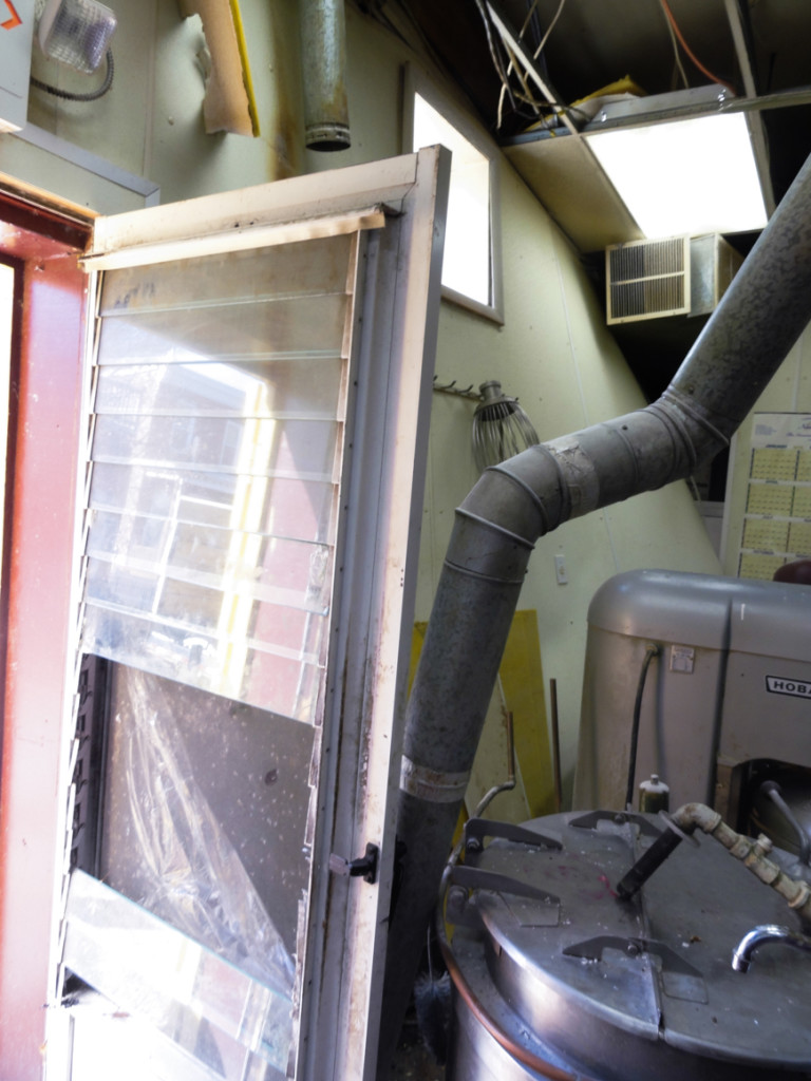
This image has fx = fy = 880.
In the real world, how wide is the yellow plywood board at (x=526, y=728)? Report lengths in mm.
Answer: Maybe 492 millimeters.
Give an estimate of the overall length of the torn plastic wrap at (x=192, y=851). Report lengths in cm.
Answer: Best guess, 74.2 centimeters.
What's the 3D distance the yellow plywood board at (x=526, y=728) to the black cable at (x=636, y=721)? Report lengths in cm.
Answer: Straight line: 70.8 centimeters.
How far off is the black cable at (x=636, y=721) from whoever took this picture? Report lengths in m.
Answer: About 2.347 meters.
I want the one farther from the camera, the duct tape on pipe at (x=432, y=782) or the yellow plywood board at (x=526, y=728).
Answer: That would be the yellow plywood board.
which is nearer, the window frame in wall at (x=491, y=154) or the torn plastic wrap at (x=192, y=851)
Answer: The torn plastic wrap is the nearer one.
